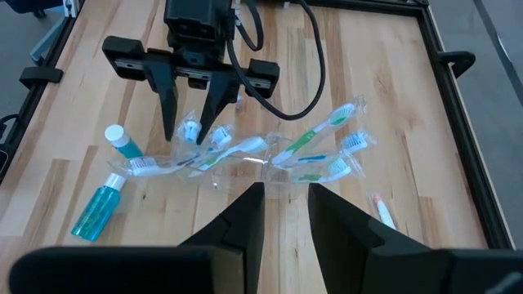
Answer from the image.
Would the white cap @ 117,137 be left of centre in a horizontally flipped copy of this image?
No.
Would pushing the toothbrush @ 340,115 away from the white cap @ 117,137 send it rightward in this image?
Yes.
